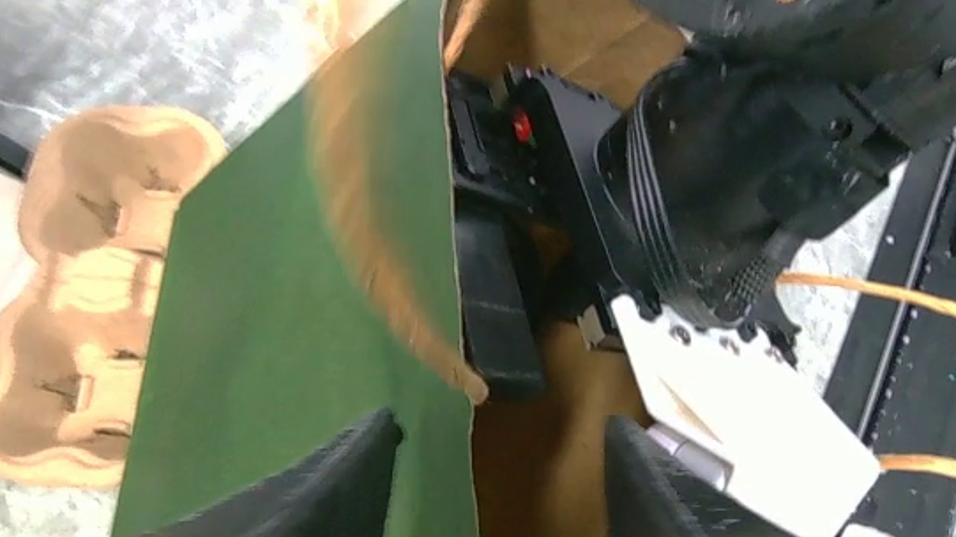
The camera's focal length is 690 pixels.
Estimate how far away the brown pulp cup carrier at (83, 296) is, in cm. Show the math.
Actual size ≈ 20.8 cm
Edges: (24, 482), (144, 109)
Size in pixels = √((144 − 24)² + (482 − 109)²) = 392 px
Distance from the camera = focal length × actual size ÷ size in pixels = 690 × 20.8 ÷ 392 = 36.6 cm
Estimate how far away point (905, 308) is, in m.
0.465
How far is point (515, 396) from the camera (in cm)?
16.1
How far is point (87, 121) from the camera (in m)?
0.378
